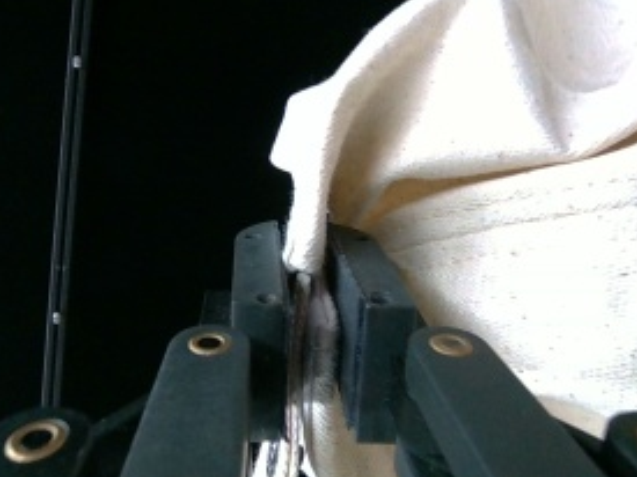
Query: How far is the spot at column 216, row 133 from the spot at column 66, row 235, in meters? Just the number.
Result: 0.423
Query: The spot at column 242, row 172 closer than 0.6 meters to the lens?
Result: Nope.
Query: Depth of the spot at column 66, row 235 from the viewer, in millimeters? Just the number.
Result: 1028
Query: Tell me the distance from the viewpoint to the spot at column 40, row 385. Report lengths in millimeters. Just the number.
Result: 1039
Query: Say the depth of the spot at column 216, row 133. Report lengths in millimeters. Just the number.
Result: 1198
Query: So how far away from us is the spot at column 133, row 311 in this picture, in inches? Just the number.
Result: 44.5
